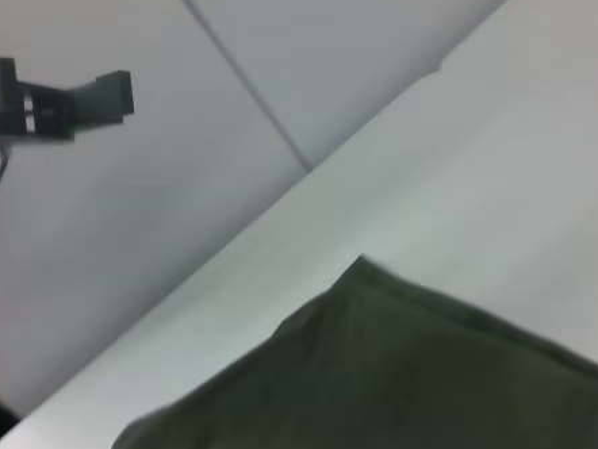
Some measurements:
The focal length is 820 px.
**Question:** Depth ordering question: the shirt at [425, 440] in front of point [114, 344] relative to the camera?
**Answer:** yes

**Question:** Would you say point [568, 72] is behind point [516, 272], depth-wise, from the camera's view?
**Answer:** yes

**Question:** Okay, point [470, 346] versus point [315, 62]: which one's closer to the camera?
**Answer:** point [470, 346]

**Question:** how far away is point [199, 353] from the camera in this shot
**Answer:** 0.672 metres

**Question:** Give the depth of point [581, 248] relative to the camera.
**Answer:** 0.492 metres

